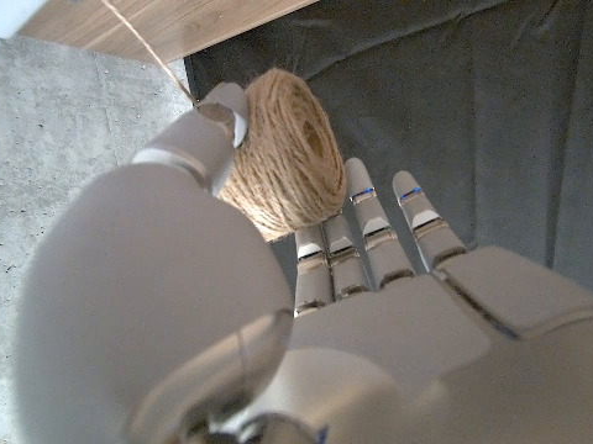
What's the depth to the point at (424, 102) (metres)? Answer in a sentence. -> The estimated depth of the point at (424, 102) from the camera is 0.395 m.
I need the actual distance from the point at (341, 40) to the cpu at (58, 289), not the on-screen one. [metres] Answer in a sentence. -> I can't find the cpu in this picture.
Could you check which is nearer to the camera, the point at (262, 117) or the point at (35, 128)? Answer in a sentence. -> When the point at (262, 117) and the point at (35, 128) are compared by distance to the camera, the closer is the point at (262, 117).
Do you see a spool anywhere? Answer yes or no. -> Yes.
